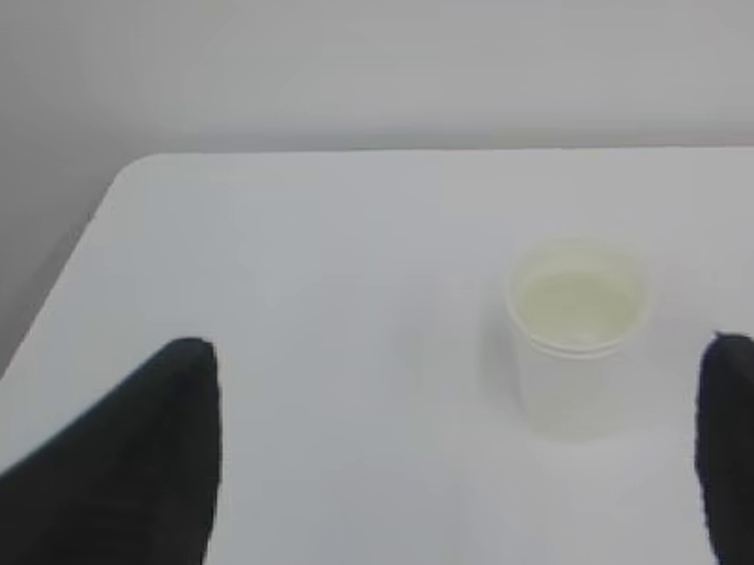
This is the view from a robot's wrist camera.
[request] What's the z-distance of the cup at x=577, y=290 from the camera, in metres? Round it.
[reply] 0.46 metres
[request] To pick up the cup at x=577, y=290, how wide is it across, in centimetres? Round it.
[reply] 6 centimetres
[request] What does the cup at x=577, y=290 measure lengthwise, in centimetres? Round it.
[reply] 10 centimetres
